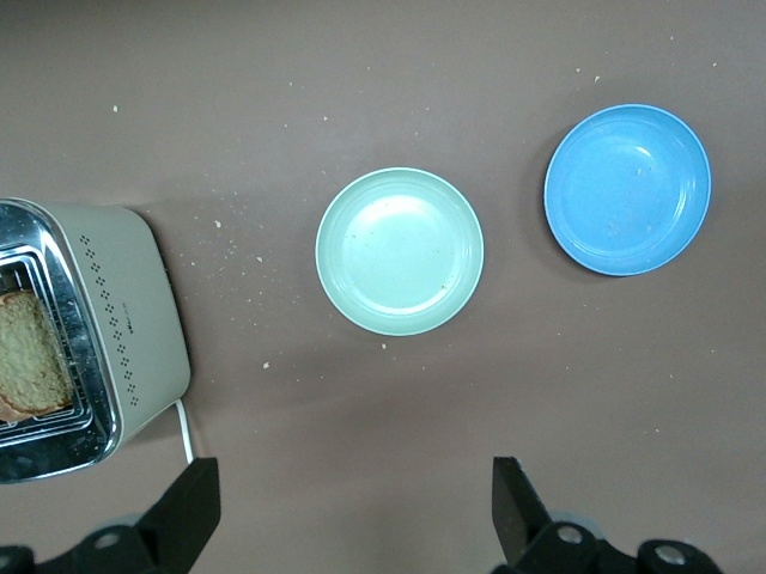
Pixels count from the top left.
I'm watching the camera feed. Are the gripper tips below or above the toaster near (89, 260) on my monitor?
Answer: Below
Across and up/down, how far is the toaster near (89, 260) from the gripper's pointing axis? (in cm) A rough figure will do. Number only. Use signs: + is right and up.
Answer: [-26, 7]
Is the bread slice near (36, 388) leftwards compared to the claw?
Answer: Yep
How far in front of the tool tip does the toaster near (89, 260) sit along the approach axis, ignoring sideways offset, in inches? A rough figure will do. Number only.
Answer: 10
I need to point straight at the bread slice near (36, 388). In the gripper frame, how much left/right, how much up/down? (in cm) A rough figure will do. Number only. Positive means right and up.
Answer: [-29, -4]
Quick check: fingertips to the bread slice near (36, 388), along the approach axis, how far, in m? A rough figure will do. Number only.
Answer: 0.22
